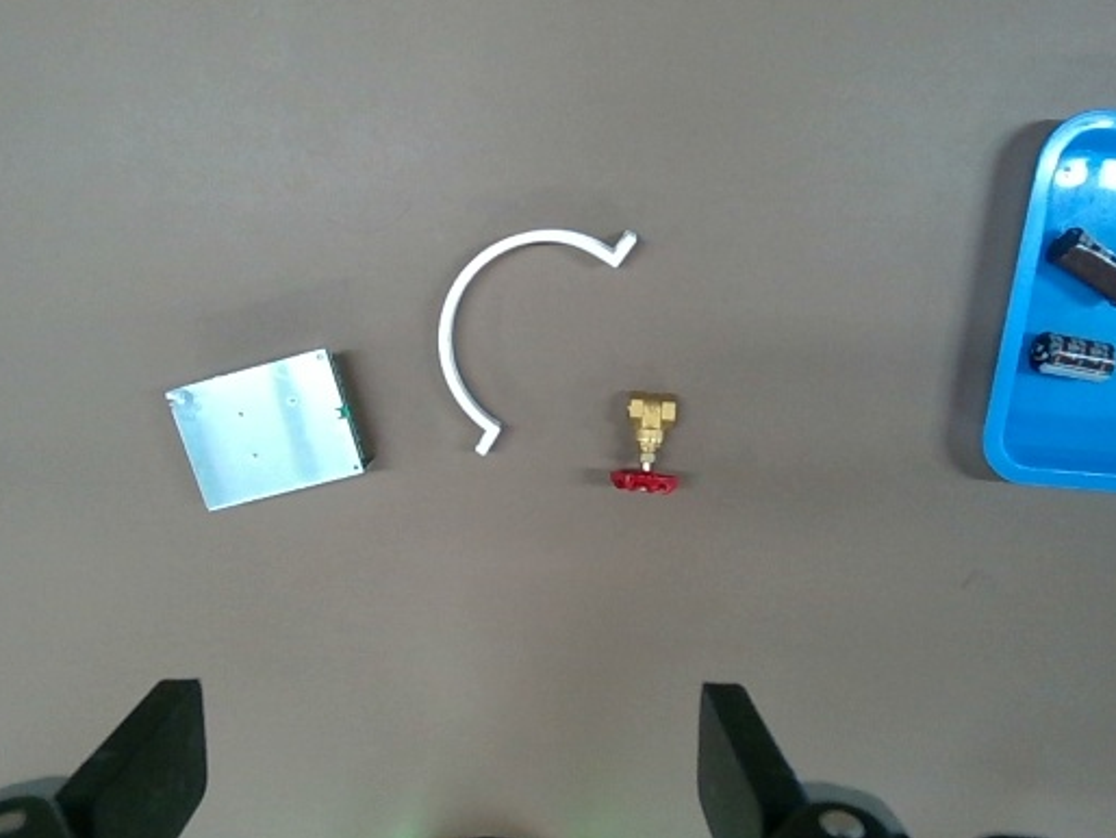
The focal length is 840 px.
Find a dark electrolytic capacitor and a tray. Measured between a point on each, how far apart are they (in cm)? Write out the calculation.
Dark electrolytic capacitor: at (1058, 357), depth ≈ 59.6 cm
Tray: at (1112, 179), depth ≈ 59.8 cm
Offset in the image plane ≈ 13.4 cm
Depth offset = 59.8 - 59.6 = 0.2 cm
Total distance = sqrt(offset in the image plane^2 + depth offset^2) = sqrt(13.4^2 + 0.2^2) = 13.4 cm
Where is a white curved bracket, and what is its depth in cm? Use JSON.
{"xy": [563, 237], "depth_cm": 61.1}
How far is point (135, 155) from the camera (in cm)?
63.6
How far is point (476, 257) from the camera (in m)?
0.623
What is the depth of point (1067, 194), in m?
0.601
